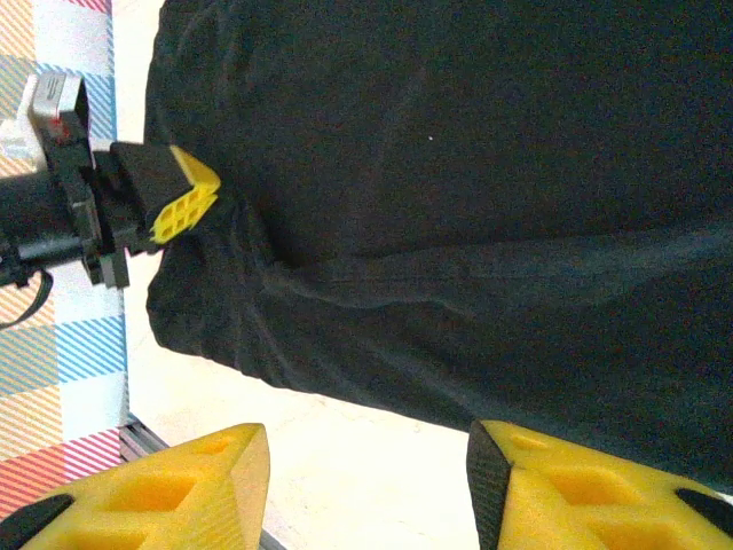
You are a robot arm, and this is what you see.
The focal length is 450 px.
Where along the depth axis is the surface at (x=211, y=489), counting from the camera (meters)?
It's about 0.064 m away.
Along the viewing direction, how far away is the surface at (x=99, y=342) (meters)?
The depth is 0.659 m.
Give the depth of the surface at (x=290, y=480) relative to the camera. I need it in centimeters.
37.8 cm or so.
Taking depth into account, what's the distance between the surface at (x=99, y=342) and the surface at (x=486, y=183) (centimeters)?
Roughly 64.1 cm.
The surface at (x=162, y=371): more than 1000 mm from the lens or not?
No.
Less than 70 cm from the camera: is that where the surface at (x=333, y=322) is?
Yes.
